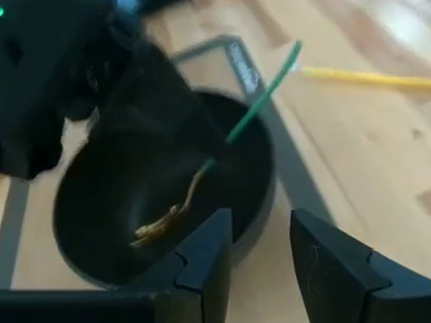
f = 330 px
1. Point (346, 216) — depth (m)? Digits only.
0.24
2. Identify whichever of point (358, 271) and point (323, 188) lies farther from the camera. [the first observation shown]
point (323, 188)
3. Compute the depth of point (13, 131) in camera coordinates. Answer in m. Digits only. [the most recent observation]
0.12
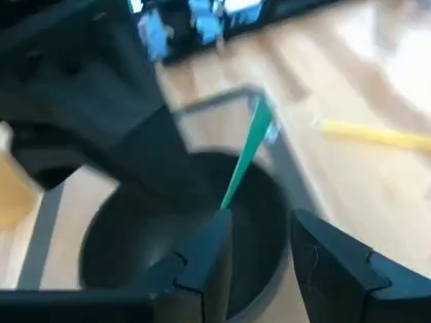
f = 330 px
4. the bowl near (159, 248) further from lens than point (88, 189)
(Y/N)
N
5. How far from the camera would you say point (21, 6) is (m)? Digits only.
0.11
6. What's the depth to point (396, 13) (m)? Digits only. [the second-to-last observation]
0.36
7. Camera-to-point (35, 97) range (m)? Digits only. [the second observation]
0.11
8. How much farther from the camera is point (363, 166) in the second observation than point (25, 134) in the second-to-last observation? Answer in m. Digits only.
0.19
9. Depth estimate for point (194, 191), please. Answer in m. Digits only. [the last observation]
0.14
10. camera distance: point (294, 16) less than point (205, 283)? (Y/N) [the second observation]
N
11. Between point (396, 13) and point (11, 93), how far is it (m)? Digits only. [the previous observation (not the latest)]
0.39
